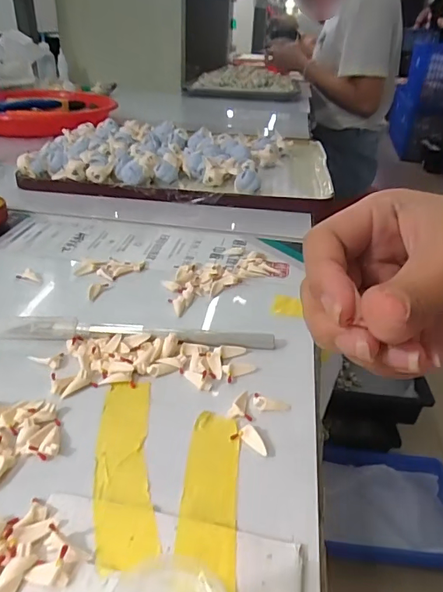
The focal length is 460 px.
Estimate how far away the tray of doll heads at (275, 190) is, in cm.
48.9
